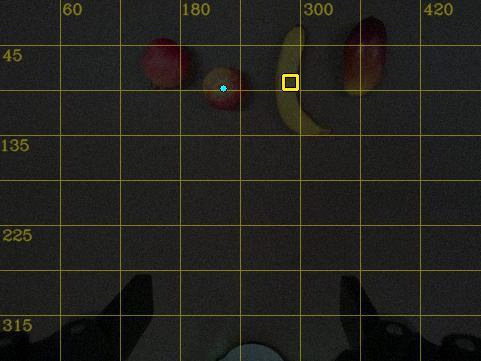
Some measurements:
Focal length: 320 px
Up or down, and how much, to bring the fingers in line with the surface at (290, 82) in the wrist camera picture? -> up by 0.180 m
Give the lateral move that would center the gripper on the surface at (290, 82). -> right by 0.051 m
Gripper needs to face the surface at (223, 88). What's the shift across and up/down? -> left by 0.061 m; up by 0.167 m
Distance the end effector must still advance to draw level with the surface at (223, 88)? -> 0.378 m
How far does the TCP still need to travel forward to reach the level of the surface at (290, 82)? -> 0.394 m
